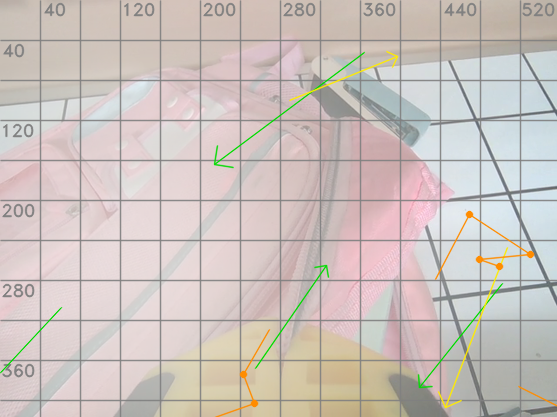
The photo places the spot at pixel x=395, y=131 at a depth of thirty-seven centimetres.
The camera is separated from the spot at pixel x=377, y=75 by forty-five centimetres.
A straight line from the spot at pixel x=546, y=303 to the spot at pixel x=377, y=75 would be thirty-two centimetres long.
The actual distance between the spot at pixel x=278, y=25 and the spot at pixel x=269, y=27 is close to one centimetre.
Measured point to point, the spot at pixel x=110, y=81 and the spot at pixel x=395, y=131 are thirty-seven centimetres apart.
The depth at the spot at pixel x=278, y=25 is forty-two centimetres.
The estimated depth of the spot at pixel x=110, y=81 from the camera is forty-six centimetres.
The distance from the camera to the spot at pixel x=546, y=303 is thirty-two centimetres.
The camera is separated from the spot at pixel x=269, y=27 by forty-two centimetres.
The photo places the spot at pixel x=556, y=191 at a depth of thirty-seven centimetres.
